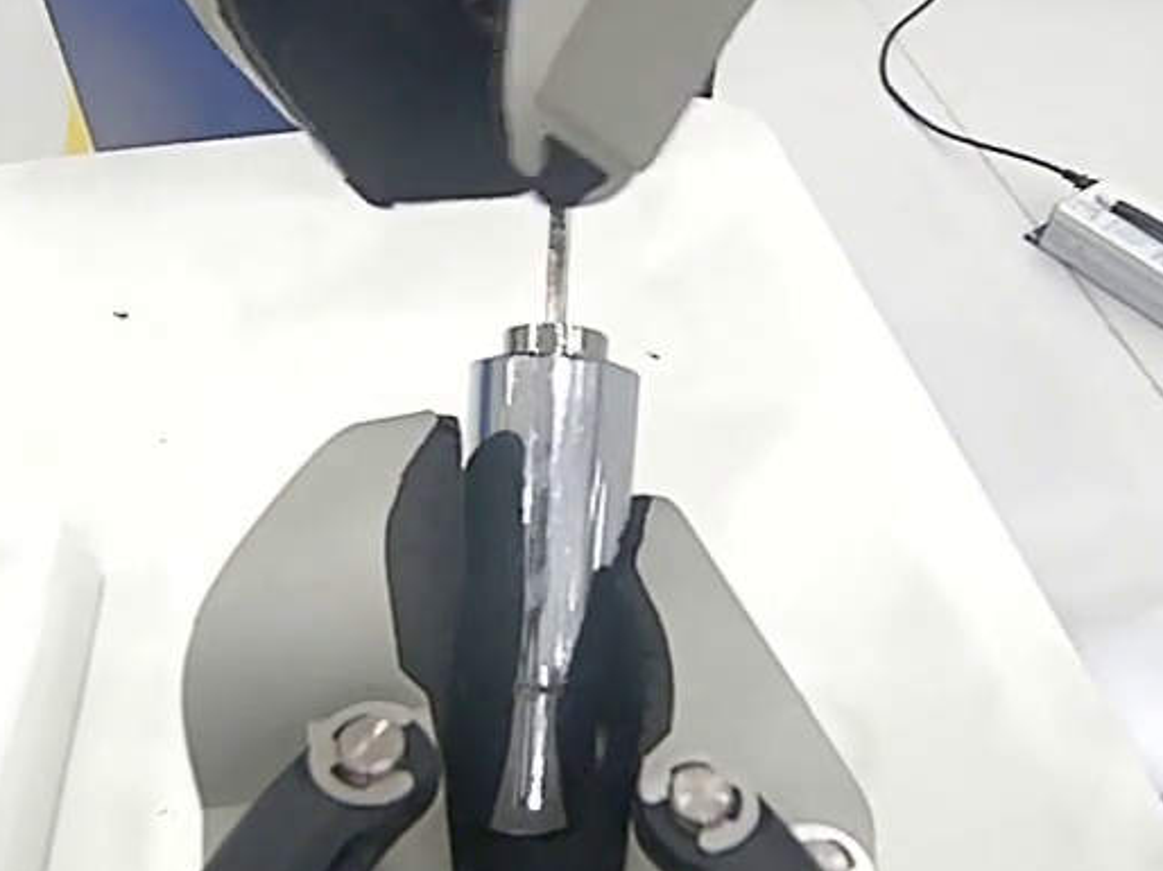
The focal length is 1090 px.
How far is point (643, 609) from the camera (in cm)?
10.7
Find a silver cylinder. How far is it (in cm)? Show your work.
Location: (557, 390)
Endpoints: (554, 322), (554, 829)
Size in pixels = 829 − 322 = 507 px
Real size ≈ 5.2 cm
Distance from the camera = focal length × real size / size in pixels = 1090 × 5.2 / 507 = 11.2 cm
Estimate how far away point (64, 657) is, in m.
0.383
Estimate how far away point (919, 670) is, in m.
0.402
